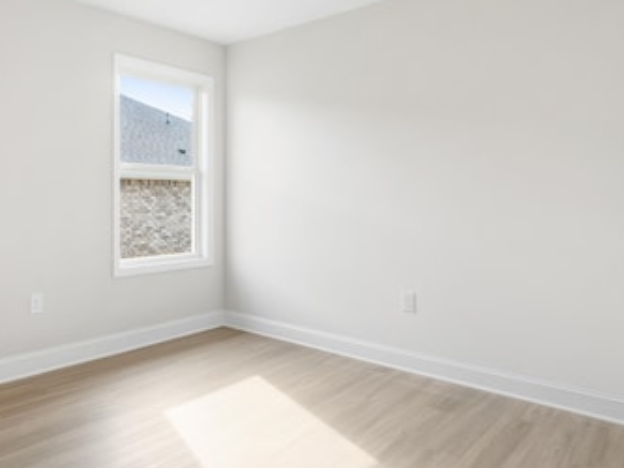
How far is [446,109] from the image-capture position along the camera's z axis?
133 inches

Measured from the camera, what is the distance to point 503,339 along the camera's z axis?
3278 mm

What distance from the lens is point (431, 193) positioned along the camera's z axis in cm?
345

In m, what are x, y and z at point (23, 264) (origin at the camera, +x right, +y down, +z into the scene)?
(-1.79, 0.19, 3.01)

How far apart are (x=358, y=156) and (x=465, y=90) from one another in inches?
31.1

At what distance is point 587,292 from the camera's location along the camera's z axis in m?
3.03

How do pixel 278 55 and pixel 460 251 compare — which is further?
pixel 278 55

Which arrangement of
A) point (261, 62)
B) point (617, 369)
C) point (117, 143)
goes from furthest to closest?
point (261, 62) > point (117, 143) > point (617, 369)

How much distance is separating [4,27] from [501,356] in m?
3.48

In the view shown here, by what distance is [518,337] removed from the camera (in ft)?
10.6

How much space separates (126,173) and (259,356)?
1.63 meters

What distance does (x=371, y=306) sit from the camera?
374cm

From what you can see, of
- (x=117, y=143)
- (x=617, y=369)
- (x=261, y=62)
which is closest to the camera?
(x=617, y=369)

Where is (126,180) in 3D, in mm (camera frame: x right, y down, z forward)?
(-1393, -402, 3746)

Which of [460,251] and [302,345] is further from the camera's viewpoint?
[302,345]

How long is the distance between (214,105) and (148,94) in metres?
0.62

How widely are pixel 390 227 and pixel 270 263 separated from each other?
3.50ft

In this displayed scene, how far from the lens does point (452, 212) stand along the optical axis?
3.39m

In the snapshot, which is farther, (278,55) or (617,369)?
(278,55)

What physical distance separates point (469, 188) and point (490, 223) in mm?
235

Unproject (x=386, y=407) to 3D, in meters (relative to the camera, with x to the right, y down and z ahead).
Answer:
(0.37, 0.91, 2.98)

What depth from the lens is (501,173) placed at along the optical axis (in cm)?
322

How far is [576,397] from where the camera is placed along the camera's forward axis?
10.1 ft
